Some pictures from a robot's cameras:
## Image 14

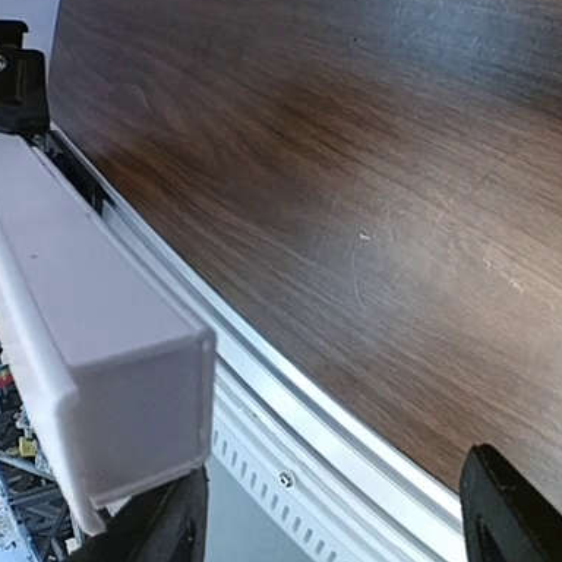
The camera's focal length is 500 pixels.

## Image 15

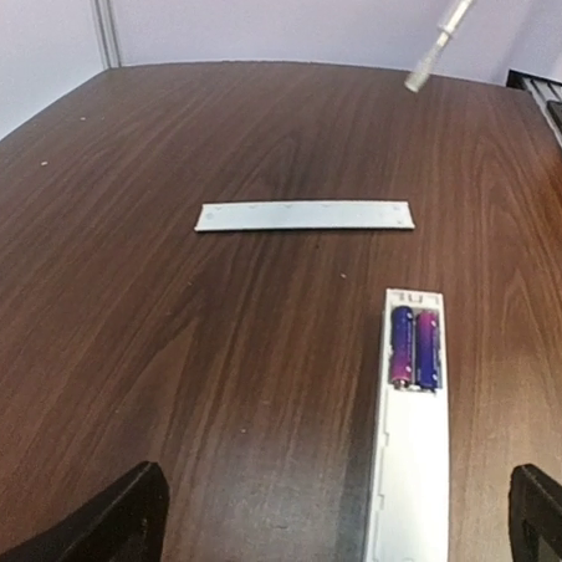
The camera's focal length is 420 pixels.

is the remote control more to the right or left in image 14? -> left
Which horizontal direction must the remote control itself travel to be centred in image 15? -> left
